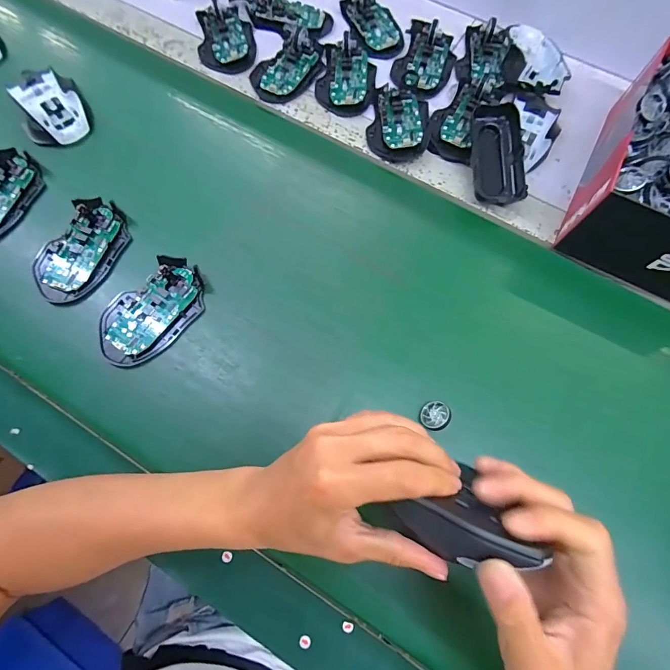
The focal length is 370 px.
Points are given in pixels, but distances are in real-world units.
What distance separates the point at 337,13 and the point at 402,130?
0.780 ft

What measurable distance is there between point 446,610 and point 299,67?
610mm

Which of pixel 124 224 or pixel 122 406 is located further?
pixel 124 224

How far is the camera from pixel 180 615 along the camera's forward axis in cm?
41.3

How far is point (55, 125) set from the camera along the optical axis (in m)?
0.425

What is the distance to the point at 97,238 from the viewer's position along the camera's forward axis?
1.266 ft

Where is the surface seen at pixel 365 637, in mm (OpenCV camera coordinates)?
(24, 237, 290)

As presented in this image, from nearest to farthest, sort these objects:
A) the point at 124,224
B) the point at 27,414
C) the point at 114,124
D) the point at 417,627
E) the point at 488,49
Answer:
the point at 417,627 → the point at 27,414 → the point at 124,224 → the point at 114,124 → the point at 488,49

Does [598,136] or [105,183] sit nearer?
[105,183]

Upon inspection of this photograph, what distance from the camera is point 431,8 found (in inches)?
20.90

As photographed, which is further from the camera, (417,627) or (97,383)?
(97,383)

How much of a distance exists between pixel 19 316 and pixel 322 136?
380 millimetres

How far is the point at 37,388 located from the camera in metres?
0.346

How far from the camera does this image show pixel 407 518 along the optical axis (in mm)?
210

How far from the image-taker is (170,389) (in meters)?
0.346

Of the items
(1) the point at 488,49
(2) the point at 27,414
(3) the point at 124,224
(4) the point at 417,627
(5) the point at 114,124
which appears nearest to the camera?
(4) the point at 417,627

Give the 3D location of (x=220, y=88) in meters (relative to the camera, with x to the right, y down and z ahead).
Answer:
(-0.144, -0.311, 0.466)

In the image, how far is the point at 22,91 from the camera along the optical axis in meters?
0.413

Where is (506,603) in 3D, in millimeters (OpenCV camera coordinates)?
(87, 136, 187)

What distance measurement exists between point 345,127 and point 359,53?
0.378 ft

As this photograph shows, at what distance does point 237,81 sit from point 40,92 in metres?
0.222

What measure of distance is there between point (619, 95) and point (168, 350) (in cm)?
62.1

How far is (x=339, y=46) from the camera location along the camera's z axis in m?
0.468
